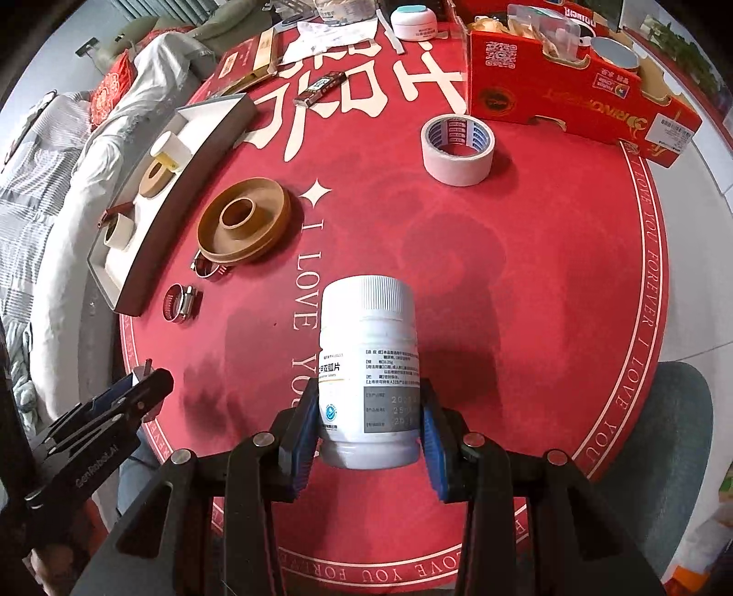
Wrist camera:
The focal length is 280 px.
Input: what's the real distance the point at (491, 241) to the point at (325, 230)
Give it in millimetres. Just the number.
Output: 118
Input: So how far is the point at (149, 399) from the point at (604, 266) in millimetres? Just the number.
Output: 317
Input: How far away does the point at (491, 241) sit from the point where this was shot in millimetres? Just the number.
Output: 170
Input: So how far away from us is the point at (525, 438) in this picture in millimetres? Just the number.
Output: 140
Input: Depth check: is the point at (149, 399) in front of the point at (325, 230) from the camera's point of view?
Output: Yes
